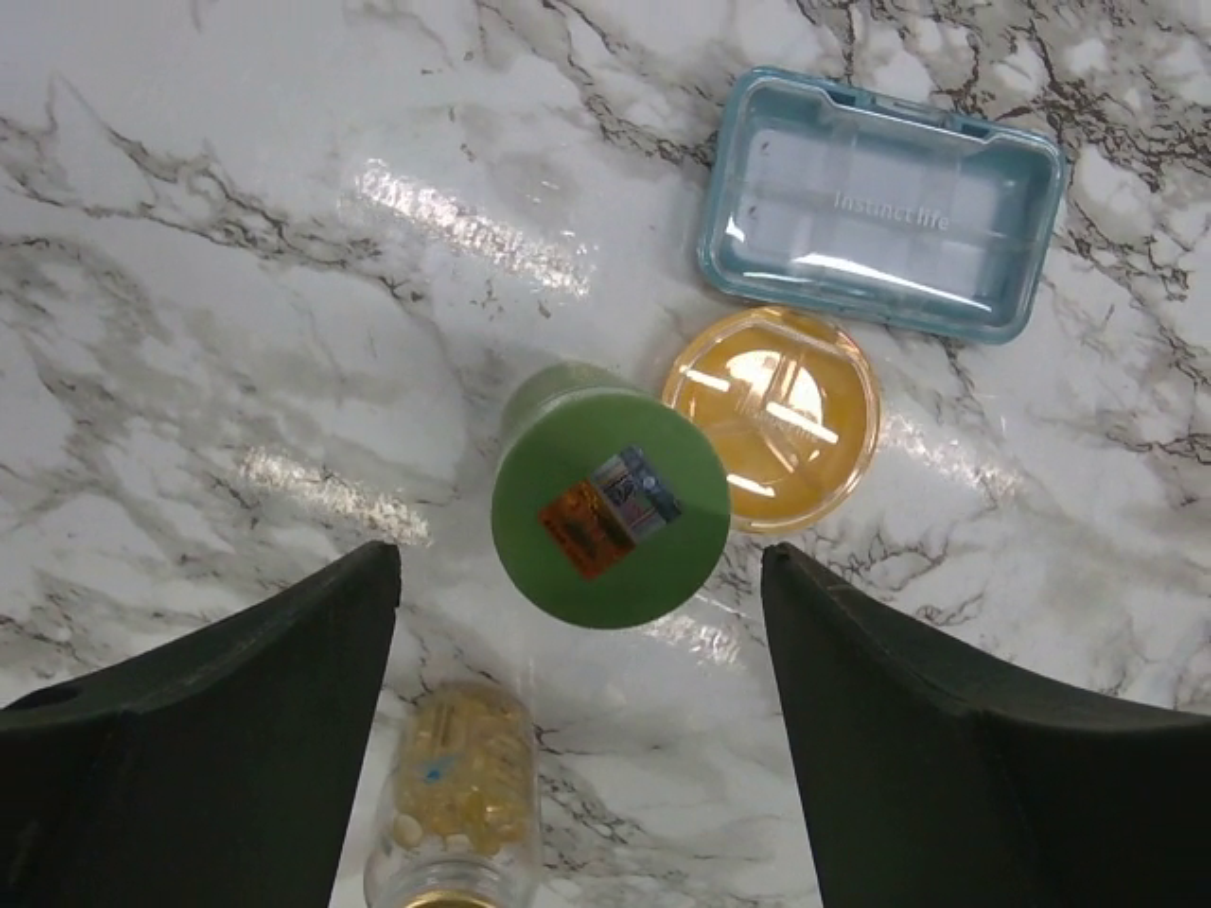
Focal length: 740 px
**Question:** Quick check: width of the blue container? [inches] Answer in a sentence.
**Answer:** It's about 2.6 inches across.

**Question:** Measure the green bottle at (x=612, y=519) to the small amber jar at (x=456, y=846), straight line. [inches] Tell me briefly.
**Answer:** ~4.1 inches

**Question:** check: width of the green bottle < 3.4 inches? (Y/N)
**Answer:** Y

**Question:** From the camera's point of view, is the blue container or the small amber jar farther away? Tell me briefly.
**Answer:** the blue container

**Question:** What's the depth to the green bottle? [inches] Answer in a sentence.
**Answer:** It's about 5.9 inches away.

